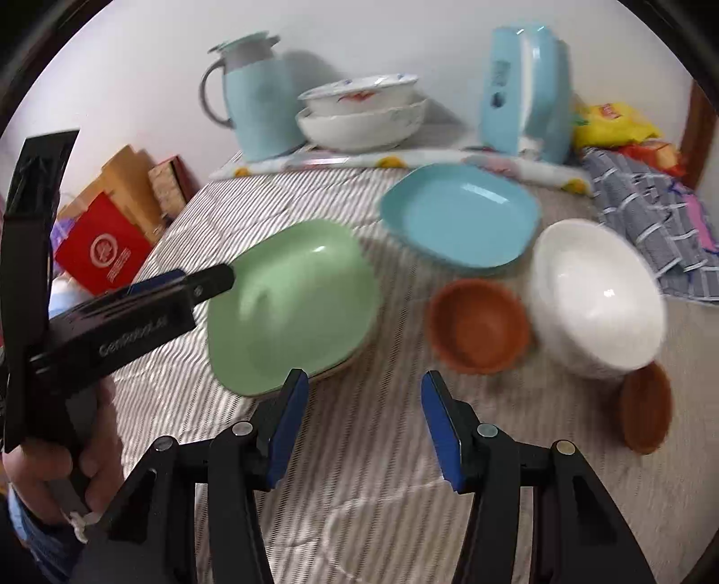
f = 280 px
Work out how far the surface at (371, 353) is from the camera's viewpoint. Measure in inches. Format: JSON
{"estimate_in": 8.0}
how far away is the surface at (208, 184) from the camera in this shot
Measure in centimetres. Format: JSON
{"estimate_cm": 43.0}
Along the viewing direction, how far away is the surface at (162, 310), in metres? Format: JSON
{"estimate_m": 0.088}
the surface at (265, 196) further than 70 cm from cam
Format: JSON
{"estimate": false}
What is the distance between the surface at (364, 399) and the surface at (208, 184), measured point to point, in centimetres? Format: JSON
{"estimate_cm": 48.8}
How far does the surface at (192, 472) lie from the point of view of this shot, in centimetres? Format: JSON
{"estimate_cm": 5.7}
